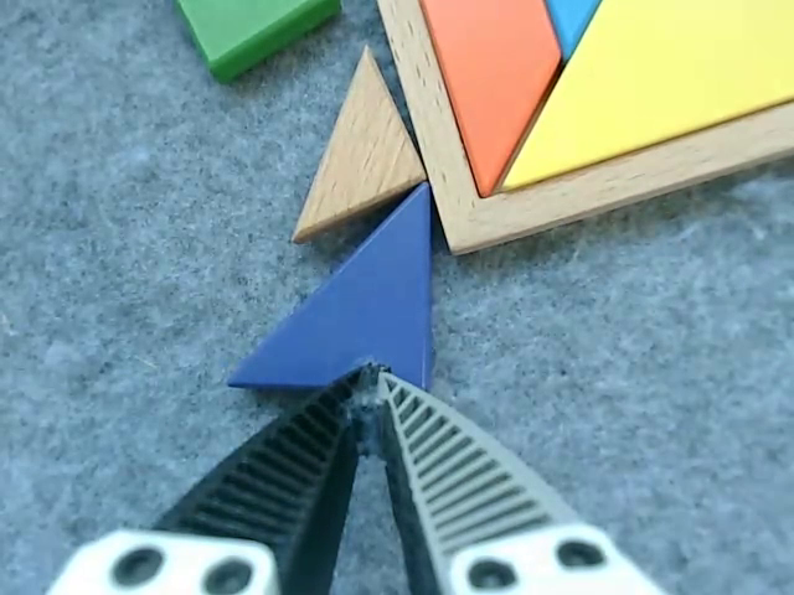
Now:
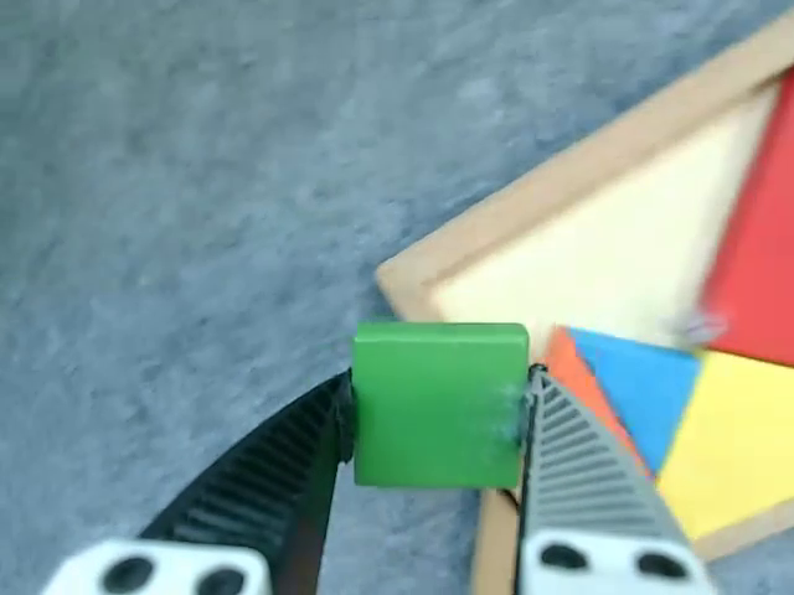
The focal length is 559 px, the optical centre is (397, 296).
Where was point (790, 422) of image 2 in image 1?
[740, 18]
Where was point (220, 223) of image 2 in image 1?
out of view
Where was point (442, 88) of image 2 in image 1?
out of view
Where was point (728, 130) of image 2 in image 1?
out of view
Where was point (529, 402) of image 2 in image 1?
on the gripper
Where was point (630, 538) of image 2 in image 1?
on the gripper
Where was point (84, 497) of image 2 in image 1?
out of view
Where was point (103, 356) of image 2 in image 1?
out of view
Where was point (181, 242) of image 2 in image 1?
out of view
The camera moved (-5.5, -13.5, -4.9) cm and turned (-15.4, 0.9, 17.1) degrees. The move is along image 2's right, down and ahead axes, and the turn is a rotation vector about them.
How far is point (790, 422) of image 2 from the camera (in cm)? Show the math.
In image 1: (740, 18)
Lens distortion: small
With the camera's turn undone = (740, 18) rotated by (15.4, -0.9, -17.1) degrees = (662, -317)
Shift in y = -317 - 422 = -739 px
Pixels from centre = -317 - 296 = -613 px
Depth = (focal length · move down - pixels from centre · move ahead) / shift = (559 · (-13.5) - (-613) · (-4.9)) / (-739) = (-7546.5 - 3003.7) / (-739) = -10550.2 / (-739) = 14.3 cm
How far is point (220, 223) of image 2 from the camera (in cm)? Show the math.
In image 1: out of view, so can't triangulate
Depth ≈ 15.4 cm
